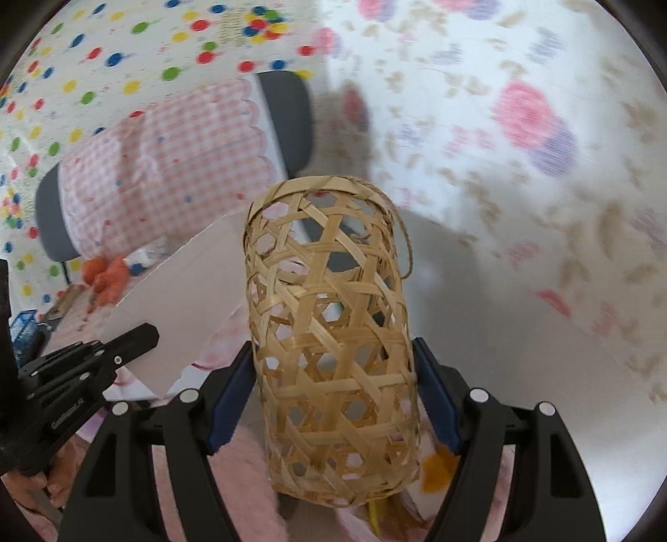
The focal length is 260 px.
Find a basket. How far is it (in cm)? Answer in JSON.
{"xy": [337, 379], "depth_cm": 8.4}
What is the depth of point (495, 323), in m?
0.441
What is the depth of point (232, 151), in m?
0.459
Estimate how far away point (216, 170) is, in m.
0.466
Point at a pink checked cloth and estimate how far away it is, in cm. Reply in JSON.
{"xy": [181, 164], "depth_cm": 43.4}
